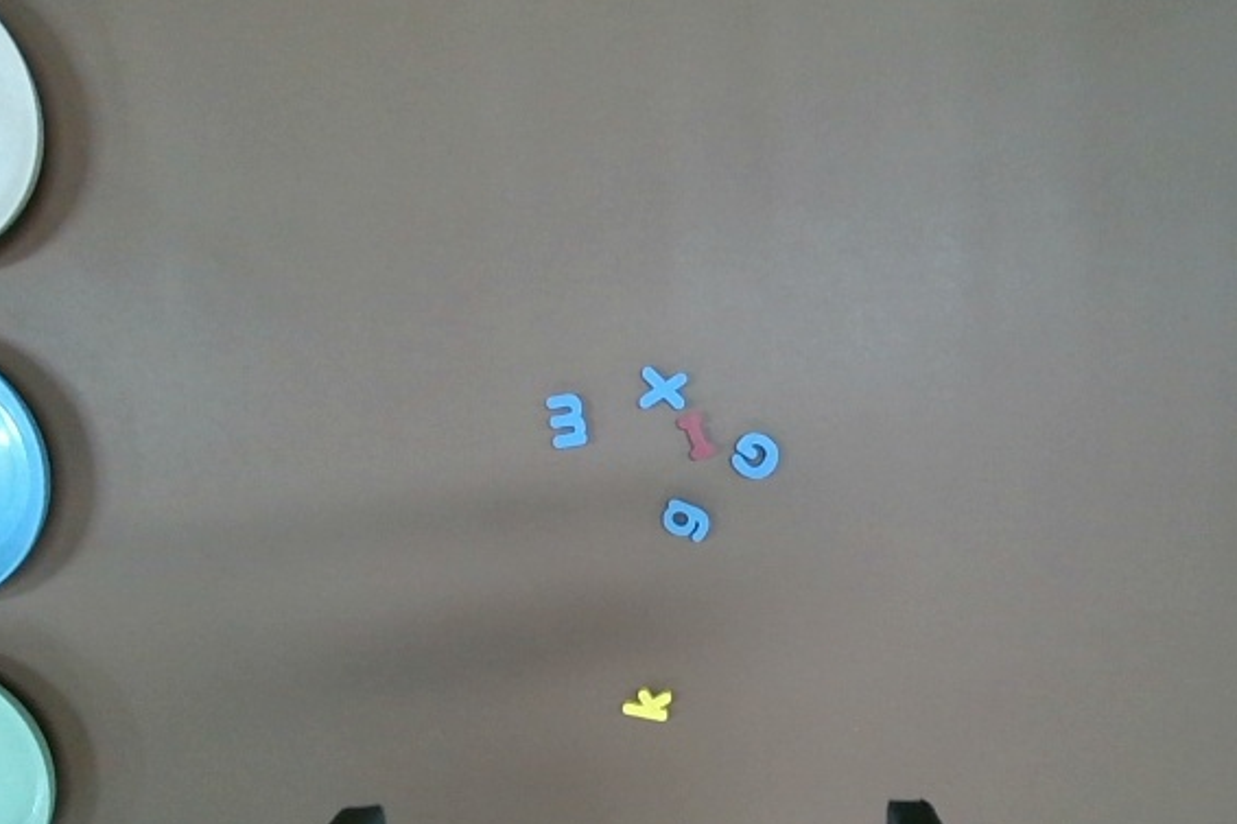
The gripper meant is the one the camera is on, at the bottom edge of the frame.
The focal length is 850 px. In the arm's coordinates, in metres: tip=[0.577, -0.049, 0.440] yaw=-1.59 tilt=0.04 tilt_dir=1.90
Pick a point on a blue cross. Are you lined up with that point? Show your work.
Blue cross: at (663, 385)
Going straight down, the gripper lands at: (699, 512)
Gap right in the image ≈ -0.024 m
Gap up in the image ≈ 0.089 m
Image right, in the arm's axes = (cos(yaw), sin(yaw)) = (cos(-1.59), sin(-1.59)) = (-0.019, -1.000)
Image up, in the arm's axes = (-sin(yaw), cos(yaw)) = (1.000, -0.019)
Move = gap right × image right + gap up × image up = -0.024 × (-0.019, -1.000) + 0.089 × (1.000, -0.019) = (0.089, 0.022) m
Goal = tip + move = (0.577, -0.049) + (0.089, 0.022) = (0.666, -0.027) m
Length of the move = √(0.089² + 0.022²) = 0.092 m
Lined up (within 0.02 m)? 0.092 ≥ 0.02, so no
